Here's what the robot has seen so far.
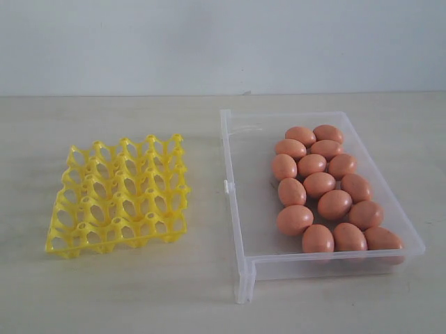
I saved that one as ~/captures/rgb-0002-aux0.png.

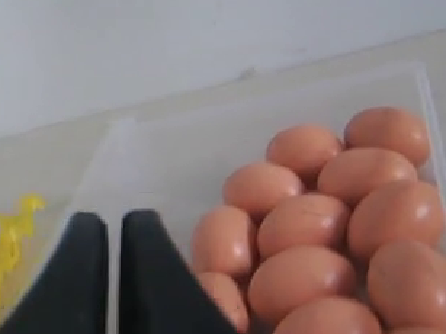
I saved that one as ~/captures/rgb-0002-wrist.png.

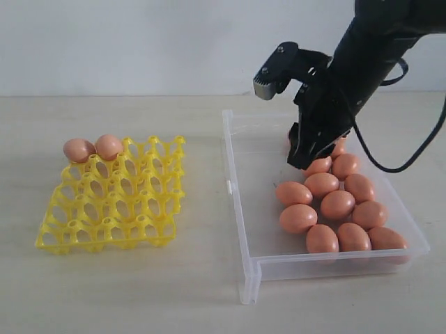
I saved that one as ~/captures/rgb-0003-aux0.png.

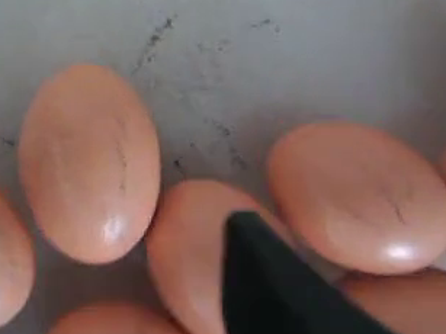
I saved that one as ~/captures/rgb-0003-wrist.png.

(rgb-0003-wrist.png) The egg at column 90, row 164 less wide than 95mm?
Yep
